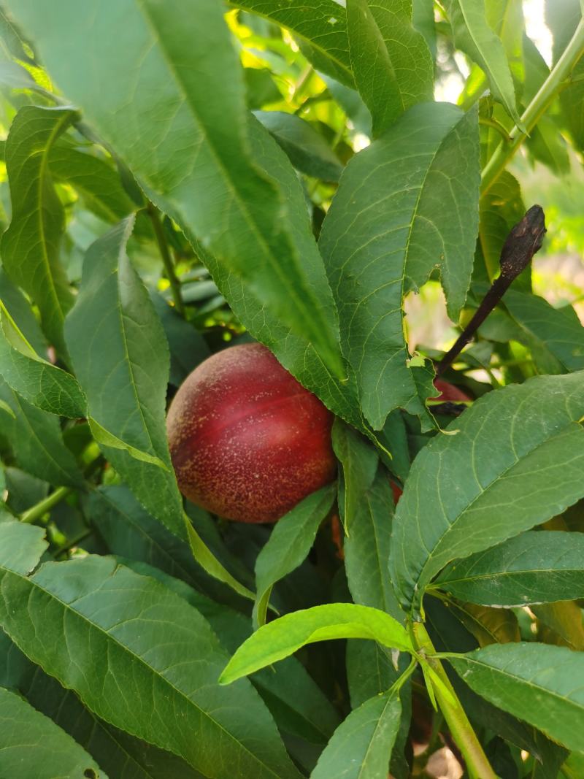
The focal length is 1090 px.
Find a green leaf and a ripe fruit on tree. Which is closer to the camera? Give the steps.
Green leaf: pixel (401, 243), depth ≈ 35.8 cm
Ripe fruit on tree: pixel (247, 437), depth ≈ 41.1 cm
Depths: 35.8 < 41.1
Closer to the camera: green leaf
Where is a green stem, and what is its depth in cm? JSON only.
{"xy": [166, 257], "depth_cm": 47.4}
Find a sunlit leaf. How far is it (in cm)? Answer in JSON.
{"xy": [311, 632], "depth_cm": 30.7}
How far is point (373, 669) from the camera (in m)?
0.381
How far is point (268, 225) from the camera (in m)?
0.266
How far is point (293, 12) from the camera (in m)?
0.388
